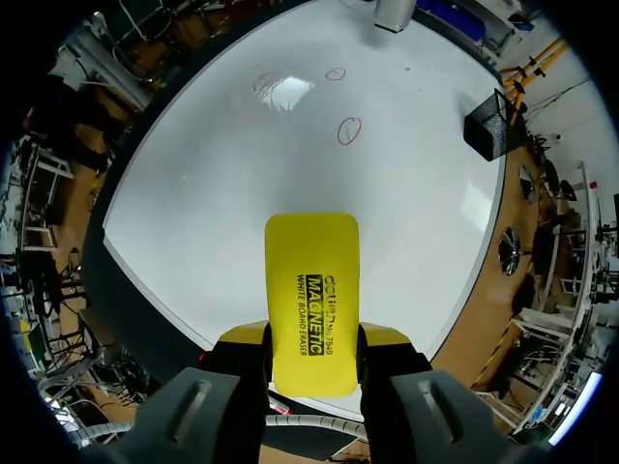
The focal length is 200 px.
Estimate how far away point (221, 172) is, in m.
0.233
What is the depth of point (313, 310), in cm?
9.1
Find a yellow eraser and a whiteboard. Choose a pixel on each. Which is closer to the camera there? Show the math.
Yellow eraser: pixel (312, 248), depth: about 9.6 cm
Whiteboard: pixel (327, 111), depth: about 24.1 cm
Comparison: 9.6 < 24.1
Closer to the camera: yellow eraser
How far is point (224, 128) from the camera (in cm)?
23.7
